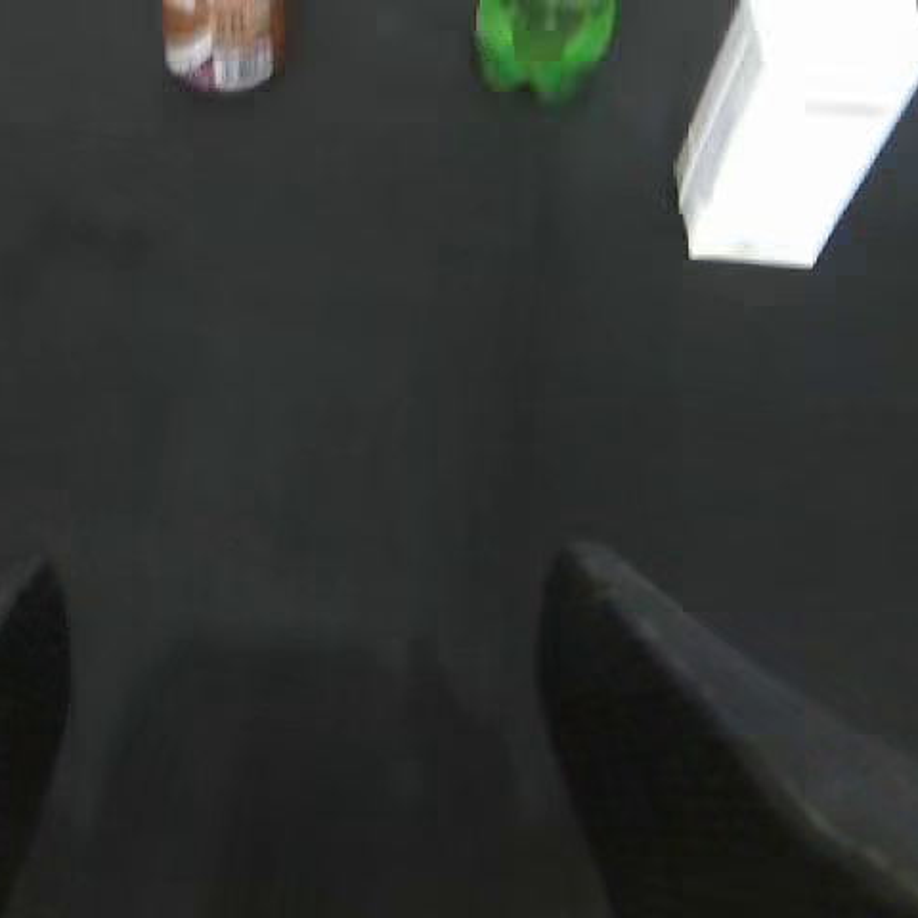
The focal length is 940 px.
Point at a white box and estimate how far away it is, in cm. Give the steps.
Location: (804, 125)
Endpoints: (704, 91), (875, 159)
Size in pixels = √((875 - 704)² + (159 - 91)²) = 184 px
True size ≈ 6.3 cm
Depth = focal length × true size / size in pixels = 940 × 6.3 / 184 = 32.2 cm
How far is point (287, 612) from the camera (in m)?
0.282
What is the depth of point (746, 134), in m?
0.320
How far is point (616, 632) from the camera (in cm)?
9.4
